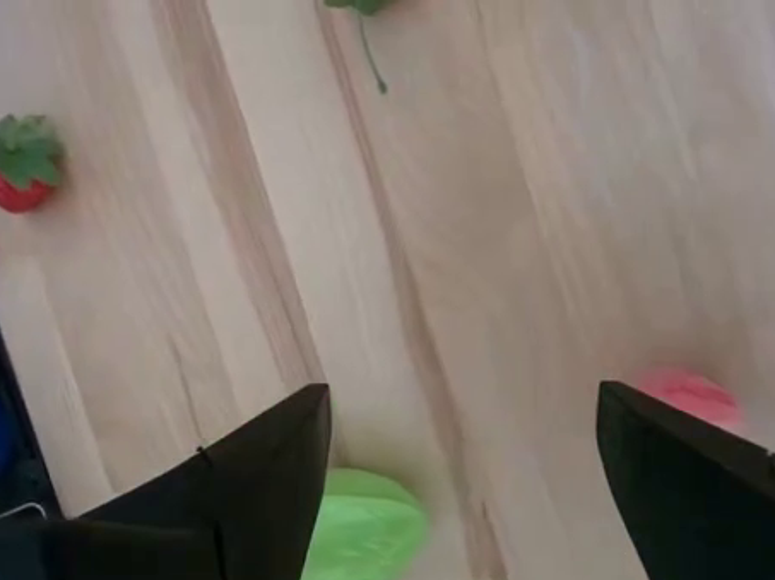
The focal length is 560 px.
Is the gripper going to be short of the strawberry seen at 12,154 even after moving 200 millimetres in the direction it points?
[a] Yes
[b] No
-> [b]
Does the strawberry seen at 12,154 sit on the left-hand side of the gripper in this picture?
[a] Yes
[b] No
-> [a]
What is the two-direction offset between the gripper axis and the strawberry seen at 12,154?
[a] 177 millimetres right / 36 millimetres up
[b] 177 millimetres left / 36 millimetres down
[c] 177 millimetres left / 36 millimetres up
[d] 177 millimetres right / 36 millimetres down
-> [c]
